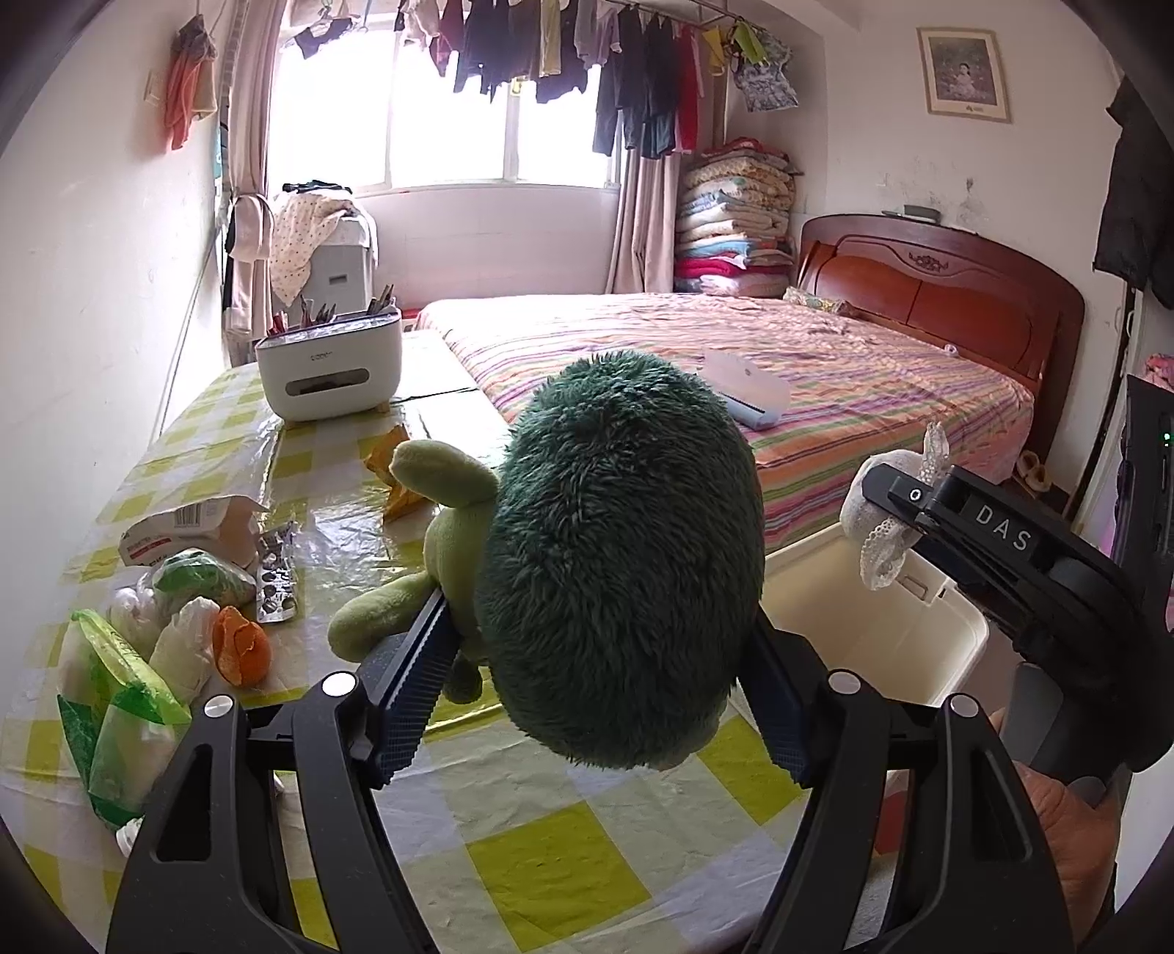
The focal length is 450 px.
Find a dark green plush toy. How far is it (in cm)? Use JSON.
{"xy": [619, 558], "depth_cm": 8.0}
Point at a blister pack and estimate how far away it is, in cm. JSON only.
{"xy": [275, 580], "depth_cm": 26.1}
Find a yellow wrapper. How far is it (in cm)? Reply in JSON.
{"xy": [401, 502], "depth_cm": 34.7}
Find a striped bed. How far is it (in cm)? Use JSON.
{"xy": [806, 382], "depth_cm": 72.1}
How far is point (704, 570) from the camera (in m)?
0.081
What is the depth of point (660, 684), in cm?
7.8
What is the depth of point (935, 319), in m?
1.550
